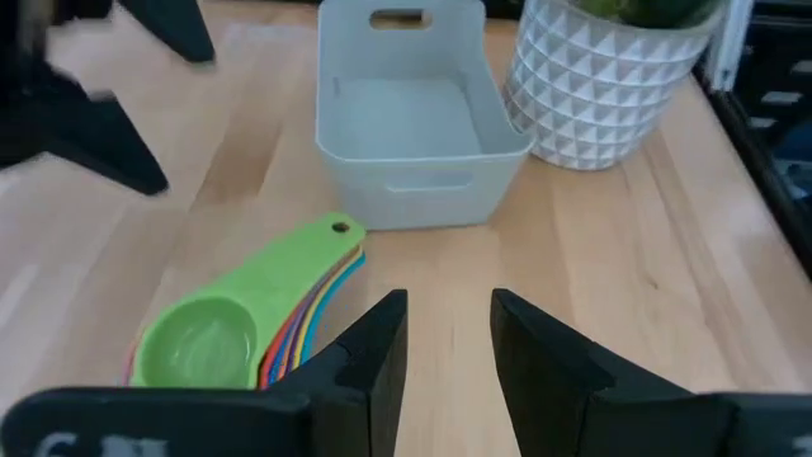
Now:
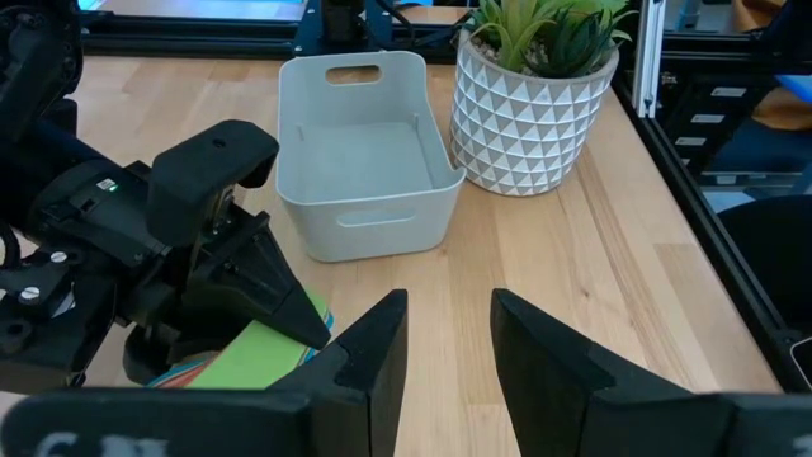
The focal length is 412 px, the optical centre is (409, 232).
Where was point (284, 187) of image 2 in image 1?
[325, 139]
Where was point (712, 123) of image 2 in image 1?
[785, 103]
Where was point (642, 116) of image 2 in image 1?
[718, 89]
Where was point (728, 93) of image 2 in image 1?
[810, 68]
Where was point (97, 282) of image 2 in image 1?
moved
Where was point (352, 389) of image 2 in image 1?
on the gripper
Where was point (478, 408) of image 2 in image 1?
hidden
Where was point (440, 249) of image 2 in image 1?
[491, 224]
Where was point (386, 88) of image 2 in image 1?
[436, 37]
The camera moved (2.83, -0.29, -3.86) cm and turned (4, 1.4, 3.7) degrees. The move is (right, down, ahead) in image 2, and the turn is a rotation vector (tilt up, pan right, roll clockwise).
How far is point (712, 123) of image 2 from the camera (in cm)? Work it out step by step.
Match in image 1: (785, 103)
Lens distortion: small
With the camera's turn undone = (785, 103) rotated by (-4, -1.4, -3.7) degrees = (752, 114)
Shift in x = 752 - 712 = 40 px
Pixels from centre = 752 - 409 = 343 px
Depth = (focal length * move right - pixels from centre * move ahead) / shift = (412 * 2.83 - 343 * (-3.86)) / 40 = (1165.96 - (-1323.98)) / 40 = 2489.94 / 40 = 62.2 cm
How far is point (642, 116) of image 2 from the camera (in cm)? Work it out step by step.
Match in image 1: (718, 89)
Lens distortion: small
With the camera's turn undone = (718, 89) rotated by (-4, -1.4, -3.7) degrees = (687, 104)
Shift in x = 687 - 642 = 45 px
Pixels from centre = 687 - 409 = 278 px
Depth = (focal length * move right - pixels from centre * move ahead) / shift = (412 * 2.83 - 278 * (-3.86)) / 45 = (1165.96 - (-1073.08)) / 45 = 2239.04 / 45 = 49.8 cm
